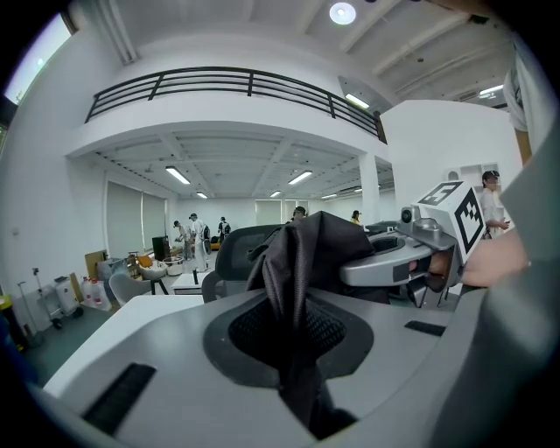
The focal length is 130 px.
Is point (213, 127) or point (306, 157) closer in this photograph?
point (213, 127)

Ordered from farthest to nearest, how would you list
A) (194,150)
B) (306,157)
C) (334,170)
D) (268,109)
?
(334,170) → (306,157) → (194,150) → (268,109)

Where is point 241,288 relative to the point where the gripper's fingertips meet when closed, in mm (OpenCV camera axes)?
(-135, 162, 292)

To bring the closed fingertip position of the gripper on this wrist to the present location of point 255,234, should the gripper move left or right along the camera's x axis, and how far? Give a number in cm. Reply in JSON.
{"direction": "left", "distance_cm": 8.4}

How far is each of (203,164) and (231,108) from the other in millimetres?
2073

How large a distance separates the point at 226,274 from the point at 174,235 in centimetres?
533.4

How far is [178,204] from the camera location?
162.59 inches

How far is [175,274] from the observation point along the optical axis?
289.8 centimetres

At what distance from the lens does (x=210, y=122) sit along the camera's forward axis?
47.23 inches

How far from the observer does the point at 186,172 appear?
3.013 meters

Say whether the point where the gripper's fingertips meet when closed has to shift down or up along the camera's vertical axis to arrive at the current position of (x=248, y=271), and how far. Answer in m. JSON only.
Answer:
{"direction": "down", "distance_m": 0.100}

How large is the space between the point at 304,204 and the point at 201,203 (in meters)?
3.973

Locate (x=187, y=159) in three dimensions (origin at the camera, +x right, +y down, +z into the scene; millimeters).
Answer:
(-1928, -1330, 2265)

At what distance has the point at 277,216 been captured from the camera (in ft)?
16.652

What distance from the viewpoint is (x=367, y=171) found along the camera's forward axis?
2100mm

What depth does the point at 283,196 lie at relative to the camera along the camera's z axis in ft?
15.882

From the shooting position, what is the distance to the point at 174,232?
4140 mm

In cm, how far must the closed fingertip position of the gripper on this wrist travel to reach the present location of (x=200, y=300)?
79.4

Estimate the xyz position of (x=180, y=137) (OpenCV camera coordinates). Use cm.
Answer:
(-164.1, -141.4, 164.1)

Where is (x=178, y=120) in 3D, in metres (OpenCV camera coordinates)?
(-1.168, -1.182, 1.047)

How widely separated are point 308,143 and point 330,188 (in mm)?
2991

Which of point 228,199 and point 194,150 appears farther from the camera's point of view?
point 228,199

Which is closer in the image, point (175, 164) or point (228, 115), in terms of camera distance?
point (228, 115)

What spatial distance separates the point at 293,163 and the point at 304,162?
27.3 centimetres

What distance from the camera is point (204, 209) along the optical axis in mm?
4485

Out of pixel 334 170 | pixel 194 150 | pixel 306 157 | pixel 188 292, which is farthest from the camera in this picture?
pixel 334 170

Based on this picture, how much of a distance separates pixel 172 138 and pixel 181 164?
3.876ft
